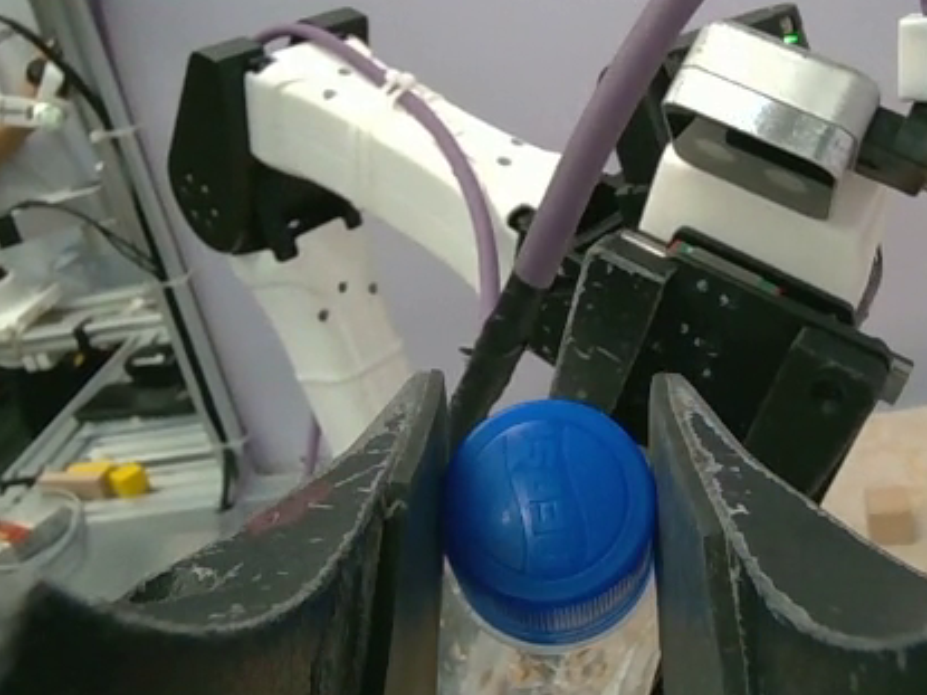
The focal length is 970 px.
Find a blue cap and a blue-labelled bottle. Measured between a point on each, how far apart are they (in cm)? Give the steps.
Blue cap: pixel (546, 519), depth ≈ 12.2 cm
Blue-labelled bottle: pixel (546, 635), depth ≈ 12.3 cm
Difference across the image ≈ 1.5 cm
Depth difference = 12.3 − 12.2 = 0.1 cm
Straight-line distance = √(difference across the image² + depth difference²) = √(1.5² + 0.1²) = 1.5 cm
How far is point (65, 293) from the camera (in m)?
1.390
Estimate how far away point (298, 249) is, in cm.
52.1
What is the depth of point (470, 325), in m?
0.895
